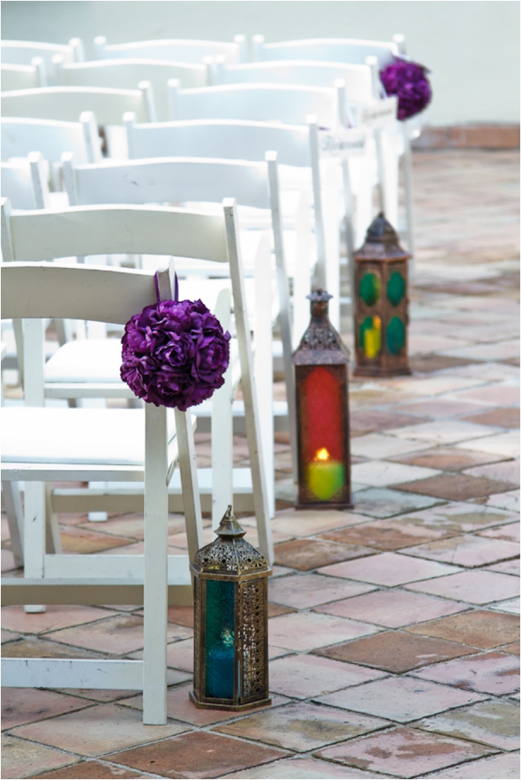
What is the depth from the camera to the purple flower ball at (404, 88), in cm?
989.6
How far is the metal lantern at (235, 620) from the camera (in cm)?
409.1
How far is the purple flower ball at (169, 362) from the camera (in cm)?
370.8
